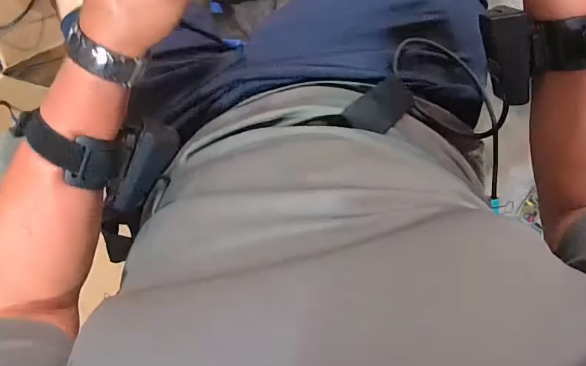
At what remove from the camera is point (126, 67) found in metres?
0.258

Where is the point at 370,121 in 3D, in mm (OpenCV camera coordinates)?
(57, -44, 334)

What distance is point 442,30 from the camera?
0.406 m

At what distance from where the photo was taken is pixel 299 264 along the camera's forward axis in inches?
8.20

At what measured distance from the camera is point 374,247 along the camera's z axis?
20.7cm

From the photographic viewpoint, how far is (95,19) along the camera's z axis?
0.239 m

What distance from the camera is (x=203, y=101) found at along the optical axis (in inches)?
16.58

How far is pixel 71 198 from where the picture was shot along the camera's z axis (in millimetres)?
277

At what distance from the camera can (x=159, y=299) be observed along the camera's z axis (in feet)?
0.710

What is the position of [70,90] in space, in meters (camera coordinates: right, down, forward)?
(-0.137, -0.054, 0.255)

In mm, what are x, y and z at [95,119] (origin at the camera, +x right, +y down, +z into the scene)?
(-123, -37, 265)

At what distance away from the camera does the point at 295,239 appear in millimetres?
226
